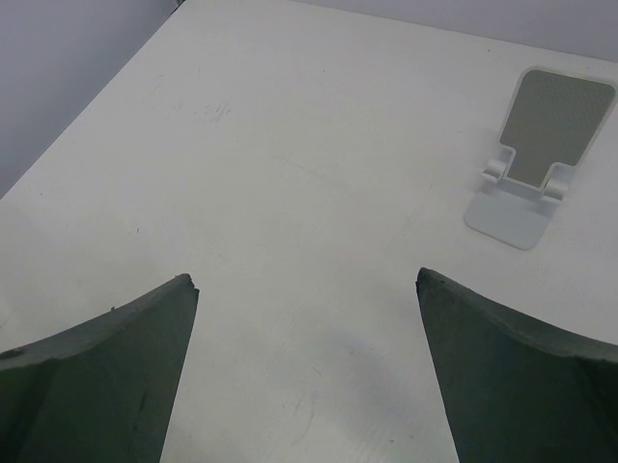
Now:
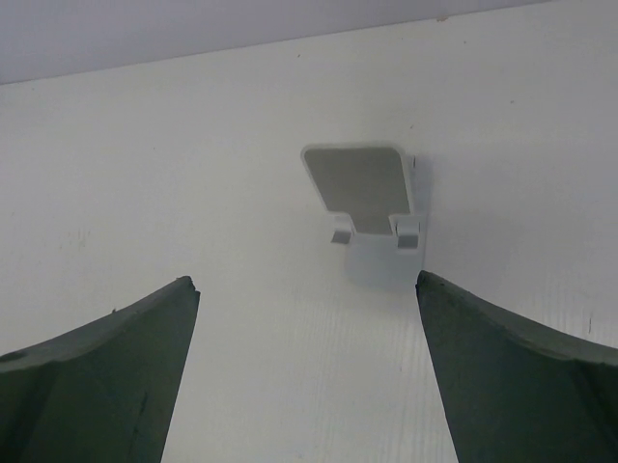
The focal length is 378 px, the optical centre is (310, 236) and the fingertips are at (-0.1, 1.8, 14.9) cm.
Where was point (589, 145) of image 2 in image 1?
out of view
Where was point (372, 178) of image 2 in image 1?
[571, 114]
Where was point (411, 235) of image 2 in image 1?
[557, 193]
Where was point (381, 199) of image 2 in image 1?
[561, 141]
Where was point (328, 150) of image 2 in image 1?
[553, 76]
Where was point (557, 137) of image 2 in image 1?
out of view
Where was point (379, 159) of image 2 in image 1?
[593, 95]
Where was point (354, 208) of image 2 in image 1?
[525, 146]
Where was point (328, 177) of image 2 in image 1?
[529, 104]
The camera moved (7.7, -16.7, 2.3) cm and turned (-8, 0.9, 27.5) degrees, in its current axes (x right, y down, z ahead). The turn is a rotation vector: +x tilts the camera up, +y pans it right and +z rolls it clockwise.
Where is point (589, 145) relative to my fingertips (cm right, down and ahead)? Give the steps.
In image 1: out of view, so can't triangulate
Depth ≈ 27.1 cm
Right of the camera ≈ 20.3 cm
Down from the camera ≈ -6.7 cm
Offset = (right, down, depth) − fingertips = (20.3, -6.7, 27.1) − (-0.1, 1.8, 14.9) = (20.4, -8.5, 12.2) cm
Between the fingers? no
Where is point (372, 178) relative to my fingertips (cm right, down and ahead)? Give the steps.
In image 1: (571, 114)
Lens distortion: small
Corrected for the turn = (571, 114) rotated by (8, -0.9, -27.5) degrees = (479, -60)
Shift in y = -60 − 178 = -238 px
Pixels from centre = -60 − 236 = -296 px
Depth = (focal length × move down − pixels from centre × move ahead) / shift = (378 × (-16.7) − (-296) × 2.3) / (-238) = (-6312.6 − (-680.8)) / (-238) = -5631.8 / (-238) = 23.7 cm
Right of the camera = (x − centre x) × depth / focal length = (372 − 310) × 23.7 / 378 = 3.9 cm
Down from the camera = (y − centre y) × depth / focal length = (178 − 236) × 23.7 / 378 = -3.6 cm
Offset = (right, down, depth) − fingertips = (3.9, -3.6, 23.7) − (-0.1, 1.8, 14.9) = (4.0, -5.4, 8.8) cm
Between the fingers? no
